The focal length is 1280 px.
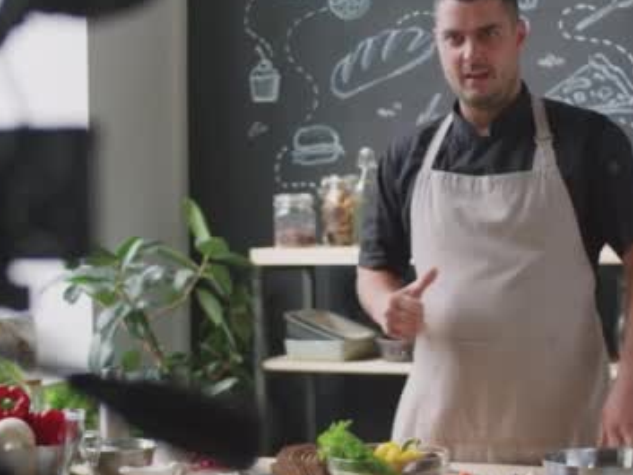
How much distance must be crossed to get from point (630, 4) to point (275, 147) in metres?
1.38

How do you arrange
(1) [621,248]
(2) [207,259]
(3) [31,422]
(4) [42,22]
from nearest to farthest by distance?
(4) [42,22]
(3) [31,422]
(1) [621,248]
(2) [207,259]

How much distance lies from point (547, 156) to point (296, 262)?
164cm

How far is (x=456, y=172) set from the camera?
2.85m

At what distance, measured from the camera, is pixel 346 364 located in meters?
4.15

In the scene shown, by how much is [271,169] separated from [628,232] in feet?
7.33

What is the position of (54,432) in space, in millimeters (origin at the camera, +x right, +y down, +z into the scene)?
(-454, 340, 2259)

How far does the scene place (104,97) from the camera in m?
4.12

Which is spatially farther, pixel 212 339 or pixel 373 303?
pixel 212 339

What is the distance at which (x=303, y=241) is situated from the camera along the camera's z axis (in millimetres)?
4325

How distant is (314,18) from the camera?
463 cm

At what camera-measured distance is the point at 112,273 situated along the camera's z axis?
4.15m

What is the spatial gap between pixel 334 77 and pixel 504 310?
2.05 metres

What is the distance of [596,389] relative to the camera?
2.74 metres

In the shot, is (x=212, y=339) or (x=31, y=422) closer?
(x=31, y=422)

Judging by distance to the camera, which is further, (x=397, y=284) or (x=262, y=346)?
(x=262, y=346)

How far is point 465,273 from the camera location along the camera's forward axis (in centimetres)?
275

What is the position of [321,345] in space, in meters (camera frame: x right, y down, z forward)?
(0.02, 0.35, 4.21)

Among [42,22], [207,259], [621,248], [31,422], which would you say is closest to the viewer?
[42,22]

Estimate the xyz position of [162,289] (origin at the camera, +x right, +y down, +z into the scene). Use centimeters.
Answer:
(-52, 18, 435)

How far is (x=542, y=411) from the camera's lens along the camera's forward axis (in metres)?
2.69

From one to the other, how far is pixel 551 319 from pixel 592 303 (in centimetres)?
10

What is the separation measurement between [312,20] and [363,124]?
0.44m
